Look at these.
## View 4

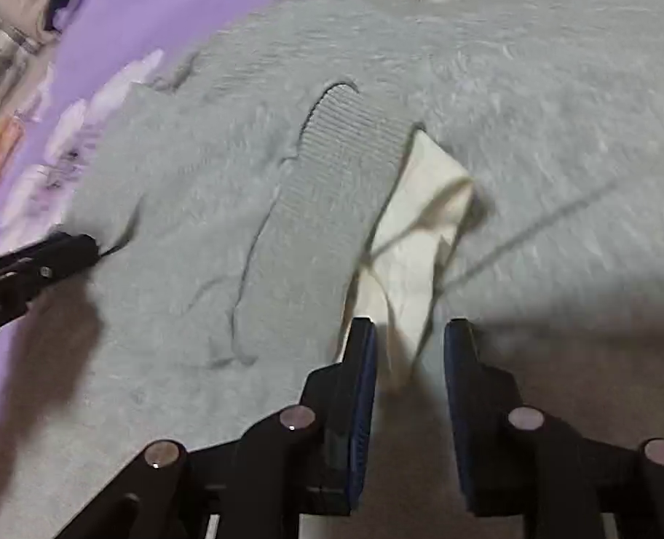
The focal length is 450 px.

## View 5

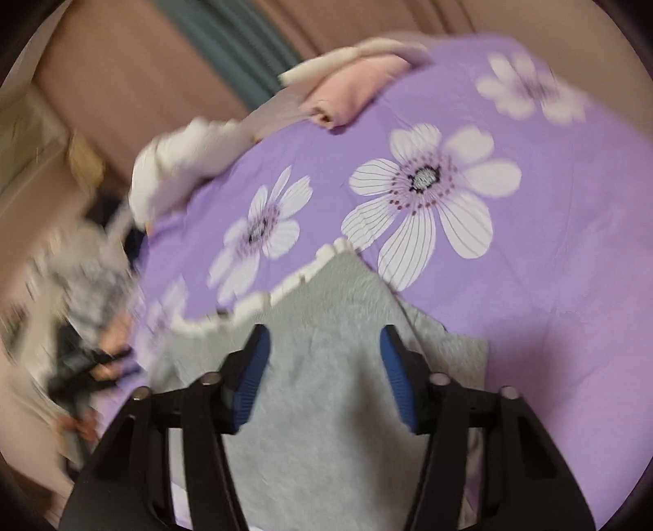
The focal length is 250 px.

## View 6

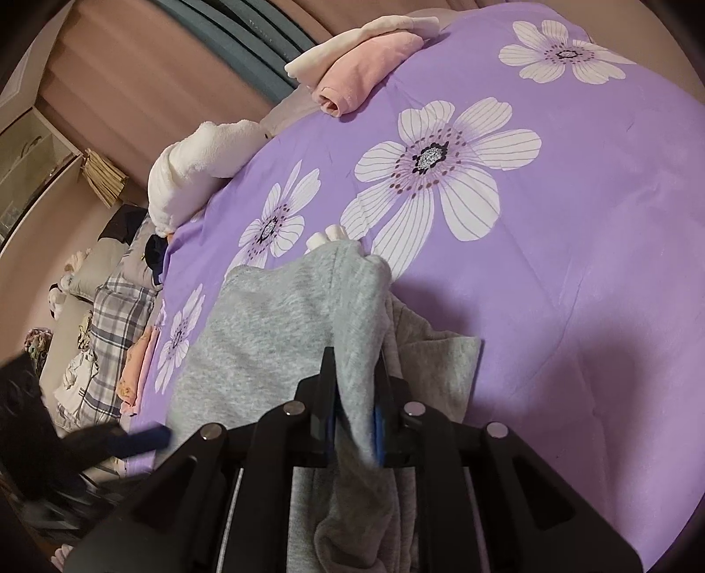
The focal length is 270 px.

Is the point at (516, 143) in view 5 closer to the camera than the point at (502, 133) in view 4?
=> No
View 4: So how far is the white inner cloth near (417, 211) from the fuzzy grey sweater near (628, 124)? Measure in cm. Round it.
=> 9
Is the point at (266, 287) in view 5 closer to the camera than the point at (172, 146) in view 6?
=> Yes
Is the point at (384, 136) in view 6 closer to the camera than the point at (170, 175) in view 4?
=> No
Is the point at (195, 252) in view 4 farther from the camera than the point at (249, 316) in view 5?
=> No
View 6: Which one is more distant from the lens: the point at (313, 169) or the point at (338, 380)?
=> point at (313, 169)
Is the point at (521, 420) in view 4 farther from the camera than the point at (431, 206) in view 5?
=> No
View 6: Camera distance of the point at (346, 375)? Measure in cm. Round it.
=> 10
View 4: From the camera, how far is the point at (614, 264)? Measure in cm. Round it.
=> 11
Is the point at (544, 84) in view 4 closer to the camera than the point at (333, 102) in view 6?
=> Yes
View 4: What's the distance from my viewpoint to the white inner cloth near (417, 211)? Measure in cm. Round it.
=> 13
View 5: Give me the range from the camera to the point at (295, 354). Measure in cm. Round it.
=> 23
